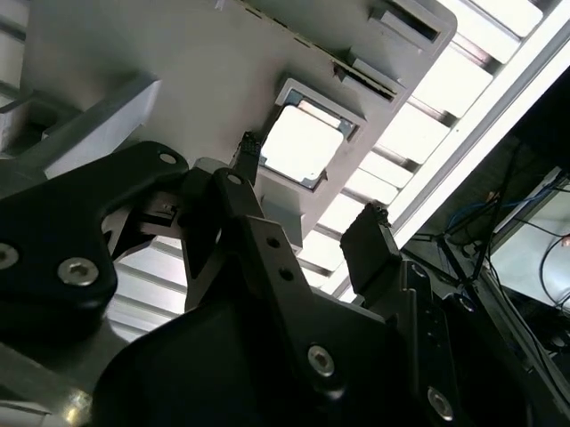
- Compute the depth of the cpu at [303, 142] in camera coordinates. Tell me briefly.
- Roughly 224 millimetres.
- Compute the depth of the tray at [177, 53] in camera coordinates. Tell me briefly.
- Roughly 209 millimetres.
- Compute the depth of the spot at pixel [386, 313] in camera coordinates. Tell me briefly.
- Roughly 100 millimetres.
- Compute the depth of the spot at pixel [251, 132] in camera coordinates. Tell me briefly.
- Roughly 236 millimetres.
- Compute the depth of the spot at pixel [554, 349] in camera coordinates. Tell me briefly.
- Roughly 1669 millimetres.
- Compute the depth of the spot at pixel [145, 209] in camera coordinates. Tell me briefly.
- Roughly 98 millimetres.
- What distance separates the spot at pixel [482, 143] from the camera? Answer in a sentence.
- I'd say 248 millimetres.
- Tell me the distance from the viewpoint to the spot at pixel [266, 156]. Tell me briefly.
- About 231 millimetres.
